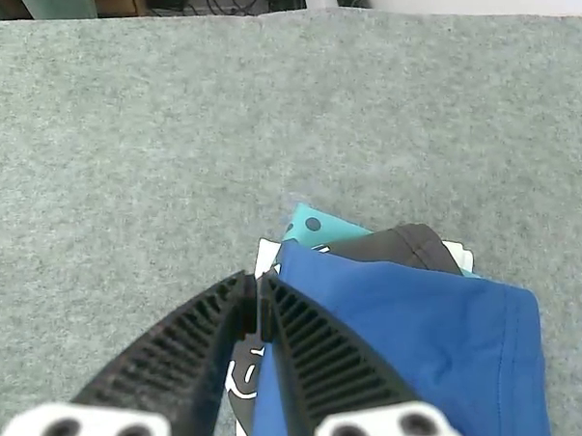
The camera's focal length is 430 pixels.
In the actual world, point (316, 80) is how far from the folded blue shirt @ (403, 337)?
23.6 cm
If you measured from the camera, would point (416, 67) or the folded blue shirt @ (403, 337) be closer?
The folded blue shirt @ (403, 337)
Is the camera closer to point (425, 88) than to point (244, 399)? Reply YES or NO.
NO
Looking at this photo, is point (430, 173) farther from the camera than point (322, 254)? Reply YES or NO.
YES
